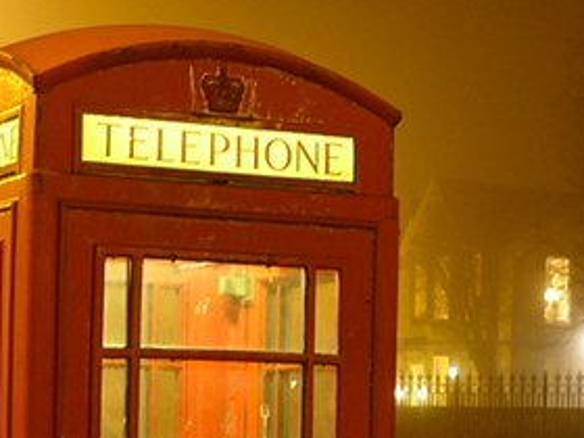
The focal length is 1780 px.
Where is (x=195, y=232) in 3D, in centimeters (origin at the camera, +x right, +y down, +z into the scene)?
(-28, 4, 533)

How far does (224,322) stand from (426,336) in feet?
178

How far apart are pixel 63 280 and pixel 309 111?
0.96 meters

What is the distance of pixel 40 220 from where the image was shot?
5.15m

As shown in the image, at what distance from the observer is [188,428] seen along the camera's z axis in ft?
18.4

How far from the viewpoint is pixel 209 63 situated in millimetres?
5476

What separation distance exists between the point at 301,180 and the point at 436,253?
53111 mm

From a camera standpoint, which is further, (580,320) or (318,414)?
(580,320)

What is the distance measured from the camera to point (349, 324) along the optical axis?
5.47 meters

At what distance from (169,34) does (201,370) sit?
1.05 m

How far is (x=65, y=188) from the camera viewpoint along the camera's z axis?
519 cm

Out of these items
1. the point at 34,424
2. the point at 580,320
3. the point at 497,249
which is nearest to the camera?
the point at 34,424

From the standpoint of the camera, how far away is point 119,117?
5355 millimetres

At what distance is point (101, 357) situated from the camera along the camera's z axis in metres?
5.20

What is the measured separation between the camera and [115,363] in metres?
5.28

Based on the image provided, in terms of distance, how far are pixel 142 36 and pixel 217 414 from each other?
1.19 m

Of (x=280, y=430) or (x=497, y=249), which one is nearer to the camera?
(x=280, y=430)

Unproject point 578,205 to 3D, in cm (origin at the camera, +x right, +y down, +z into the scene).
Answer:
(533, -26, 3298)

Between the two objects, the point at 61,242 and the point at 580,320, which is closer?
the point at 61,242

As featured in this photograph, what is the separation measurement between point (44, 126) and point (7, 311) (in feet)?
1.78

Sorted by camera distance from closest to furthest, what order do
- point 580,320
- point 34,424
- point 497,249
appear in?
point 34,424 → point 580,320 → point 497,249

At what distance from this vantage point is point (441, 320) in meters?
57.7

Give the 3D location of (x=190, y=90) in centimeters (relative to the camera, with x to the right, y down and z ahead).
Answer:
(-30, -38, 543)
